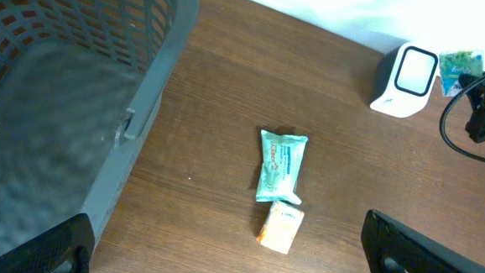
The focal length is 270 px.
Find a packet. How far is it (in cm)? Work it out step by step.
Pixel: (284, 147)
Edges: (279, 199), (284, 136)
Size in pixels = √((284 − 279)² + (199 − 136)²) = 63 px
Actual size ≈ 11.4 cm
Depth = focal length × actual size ÷ size in pixels = 270 × 11.4 ÷ 63 = 48.9 cm
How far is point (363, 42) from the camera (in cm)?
59.6
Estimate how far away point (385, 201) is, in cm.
53.2
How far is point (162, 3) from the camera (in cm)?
30.8
